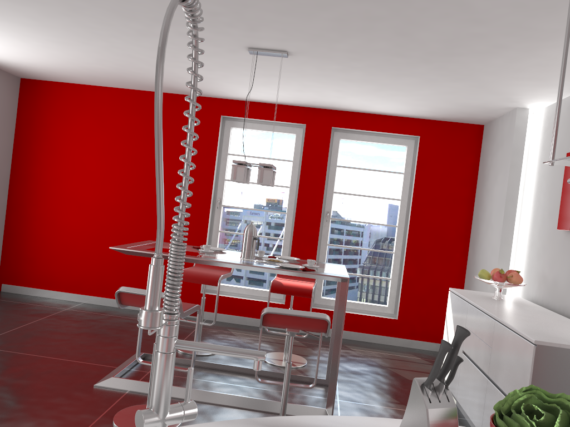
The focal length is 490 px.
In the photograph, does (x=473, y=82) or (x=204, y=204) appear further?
(x=204, y=204)

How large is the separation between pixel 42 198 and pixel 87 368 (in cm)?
290

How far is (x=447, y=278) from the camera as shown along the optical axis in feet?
18.3

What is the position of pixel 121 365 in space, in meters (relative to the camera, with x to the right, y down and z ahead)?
(-1.31, 1.21, 3.95)

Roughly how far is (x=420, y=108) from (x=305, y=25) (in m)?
2.32

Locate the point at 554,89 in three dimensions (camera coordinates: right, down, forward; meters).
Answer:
(2.13, -0.98, 3.90)

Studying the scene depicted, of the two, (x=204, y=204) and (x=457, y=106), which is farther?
(x=204, y=204)

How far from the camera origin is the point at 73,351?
4.17 m

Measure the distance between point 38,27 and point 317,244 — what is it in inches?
136

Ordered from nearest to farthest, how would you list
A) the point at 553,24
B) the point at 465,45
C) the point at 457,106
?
the point at 553,24 < the point at 465,45 < the point at 457,106

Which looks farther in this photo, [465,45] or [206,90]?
[206,90]

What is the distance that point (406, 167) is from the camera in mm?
5717

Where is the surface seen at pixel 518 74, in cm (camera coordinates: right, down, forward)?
(172, -103, 364)

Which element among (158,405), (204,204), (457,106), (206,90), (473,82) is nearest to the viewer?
(158,405)

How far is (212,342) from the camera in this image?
4922 millimetres

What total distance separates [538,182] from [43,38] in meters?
4.48

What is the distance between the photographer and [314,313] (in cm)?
278

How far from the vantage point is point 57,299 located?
592 centimetres

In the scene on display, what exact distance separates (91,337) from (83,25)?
9.00ft

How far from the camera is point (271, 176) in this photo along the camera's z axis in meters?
3.67

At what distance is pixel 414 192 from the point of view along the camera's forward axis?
18.4 feet

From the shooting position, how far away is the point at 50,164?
5.95 metres

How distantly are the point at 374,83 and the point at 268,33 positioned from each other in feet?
4.36
